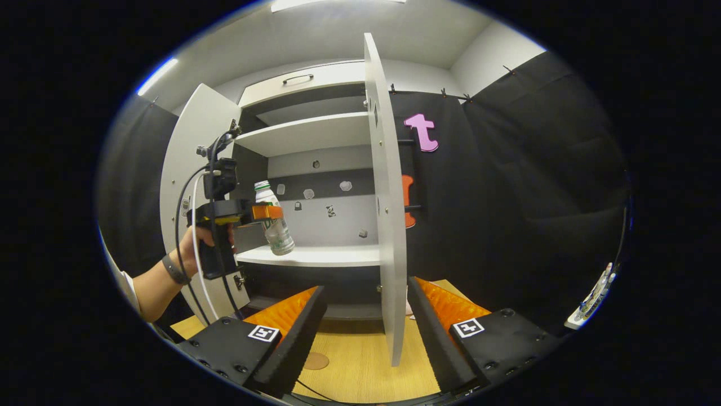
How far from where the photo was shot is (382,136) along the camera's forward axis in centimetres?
21.6

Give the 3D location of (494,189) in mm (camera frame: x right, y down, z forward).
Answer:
(741, -114, 791)

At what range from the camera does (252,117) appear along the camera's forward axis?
1.754 feet

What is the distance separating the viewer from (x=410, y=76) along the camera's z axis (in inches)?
39.44

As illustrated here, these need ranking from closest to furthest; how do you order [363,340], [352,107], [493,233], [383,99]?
[383,99]
[363,340]
[352,107]
[493,233]

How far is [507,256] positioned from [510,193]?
0.382 m

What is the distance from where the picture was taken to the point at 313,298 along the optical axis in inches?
4.64

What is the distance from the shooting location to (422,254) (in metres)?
0.898

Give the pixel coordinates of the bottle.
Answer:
(273,223)

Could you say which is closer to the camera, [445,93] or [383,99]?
[383,99]

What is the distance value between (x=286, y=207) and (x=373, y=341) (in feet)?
2.283

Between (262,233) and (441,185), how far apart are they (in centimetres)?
91.2

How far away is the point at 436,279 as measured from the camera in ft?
2.926

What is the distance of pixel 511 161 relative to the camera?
2.140 feet

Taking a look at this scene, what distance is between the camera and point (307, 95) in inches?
19.13

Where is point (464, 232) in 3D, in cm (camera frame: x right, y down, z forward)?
(56.8, 15.4, 86.3)

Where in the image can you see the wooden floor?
(360, 366)

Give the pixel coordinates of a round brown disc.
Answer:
[317, 361]

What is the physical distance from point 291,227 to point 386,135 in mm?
679

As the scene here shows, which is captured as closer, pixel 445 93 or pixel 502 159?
pixel 502 159
